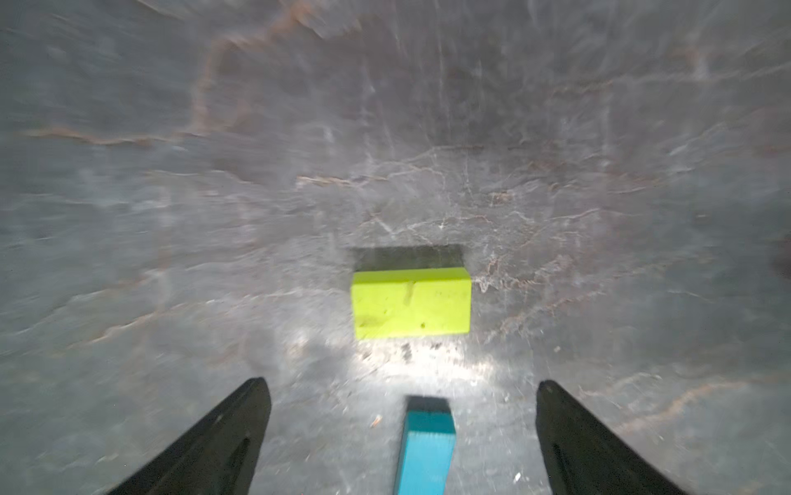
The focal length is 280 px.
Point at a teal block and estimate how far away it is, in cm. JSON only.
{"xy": [429, 432], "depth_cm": 16.2}
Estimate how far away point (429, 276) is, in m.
0.138
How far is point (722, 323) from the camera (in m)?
0.166
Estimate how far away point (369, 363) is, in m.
0.163
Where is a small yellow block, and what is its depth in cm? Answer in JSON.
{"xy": [405, 303], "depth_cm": 13.7}
